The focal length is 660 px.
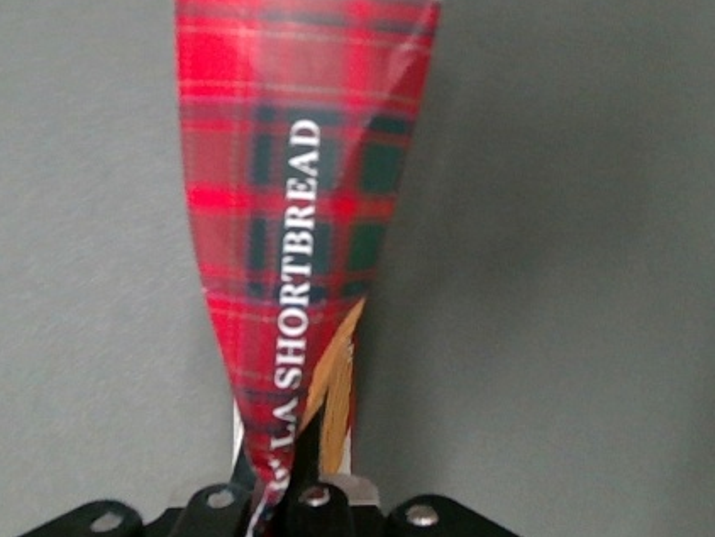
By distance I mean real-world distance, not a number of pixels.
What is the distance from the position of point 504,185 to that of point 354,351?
0.231 ft

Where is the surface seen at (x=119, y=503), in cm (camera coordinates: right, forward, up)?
(-4.1, 11.3, -4.1)

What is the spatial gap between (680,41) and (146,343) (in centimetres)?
19.1

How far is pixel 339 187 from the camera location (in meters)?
0.108

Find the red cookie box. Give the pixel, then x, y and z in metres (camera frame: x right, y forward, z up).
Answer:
(302, 256), at (-0.009, 0.111, 0.002)

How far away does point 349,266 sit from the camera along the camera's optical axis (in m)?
0.114

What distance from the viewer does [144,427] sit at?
21.0 centimetres

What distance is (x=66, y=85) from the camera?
7.49 inches

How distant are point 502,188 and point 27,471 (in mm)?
176

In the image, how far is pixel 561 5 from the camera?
0.198m

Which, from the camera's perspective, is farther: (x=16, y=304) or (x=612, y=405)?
(x=612, y=405)

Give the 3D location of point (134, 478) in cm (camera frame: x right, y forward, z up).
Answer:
(-7.2, 21.3, -6.8)

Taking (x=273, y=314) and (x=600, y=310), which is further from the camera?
(x=600, y=310)

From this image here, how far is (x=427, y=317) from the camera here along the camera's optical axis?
212 millimetres

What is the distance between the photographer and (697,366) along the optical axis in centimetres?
22.3

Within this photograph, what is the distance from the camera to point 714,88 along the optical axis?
0.207 meters

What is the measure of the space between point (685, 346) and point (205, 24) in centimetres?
18.8

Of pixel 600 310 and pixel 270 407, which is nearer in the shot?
pixel 270 407
